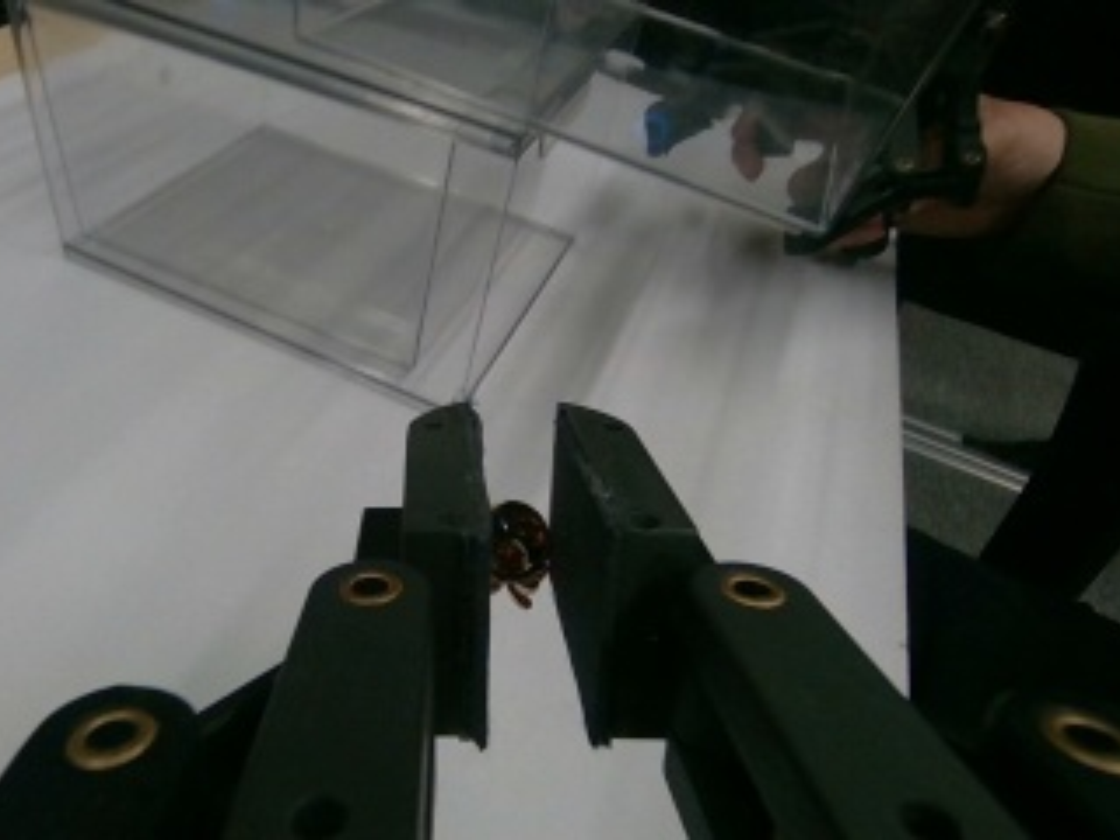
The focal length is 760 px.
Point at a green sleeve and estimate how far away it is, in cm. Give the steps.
Location: (1100, 236)
Endpoints: (1093, 117), (1093, 285)
Span in the image = 285 - 117 = 168 px
Physical span ≈ 7.7 cm
Distance from the camera = focal length · physical span / span in the image = 760 · 7.7 / 168 = 34.8 cm
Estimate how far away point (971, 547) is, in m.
1.160
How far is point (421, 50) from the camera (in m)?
0.209
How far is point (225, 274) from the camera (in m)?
0.309
